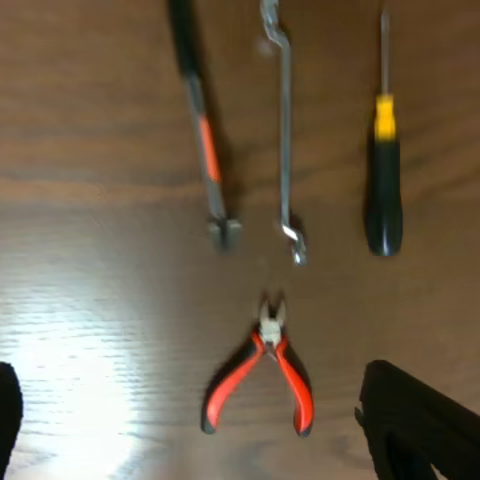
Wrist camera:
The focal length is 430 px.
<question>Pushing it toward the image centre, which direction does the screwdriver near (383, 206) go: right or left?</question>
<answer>left</answer>
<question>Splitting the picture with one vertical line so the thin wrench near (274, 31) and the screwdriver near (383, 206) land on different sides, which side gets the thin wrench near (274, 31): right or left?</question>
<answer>left</answer>
